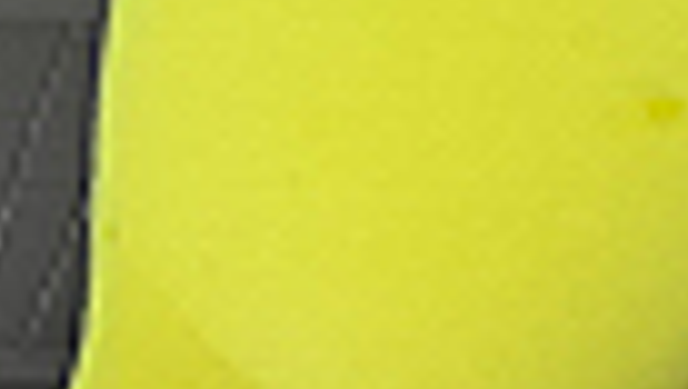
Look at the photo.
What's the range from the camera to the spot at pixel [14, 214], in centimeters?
It's roughly 85.0 cm from the lens.
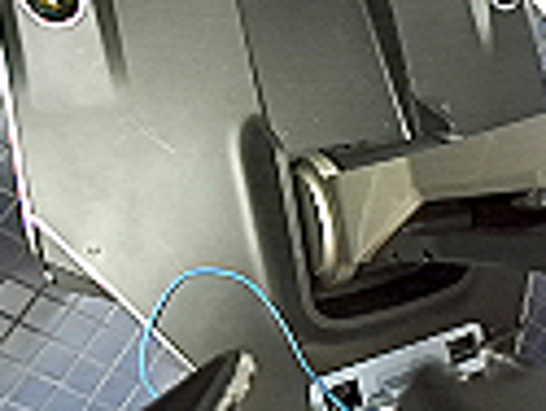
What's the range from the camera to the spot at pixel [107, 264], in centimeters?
It's roughly 35.6 cm from the lens.
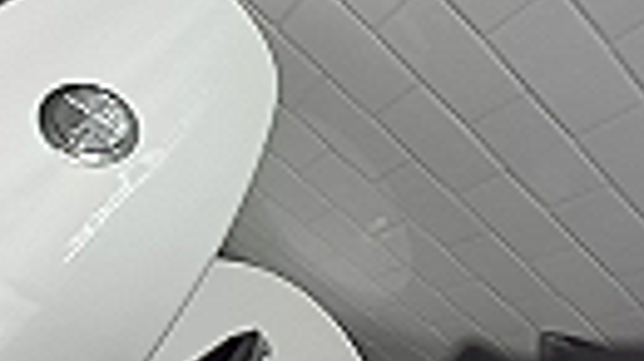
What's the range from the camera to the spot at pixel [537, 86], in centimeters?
It's roughly 43.6 cm from the lens.
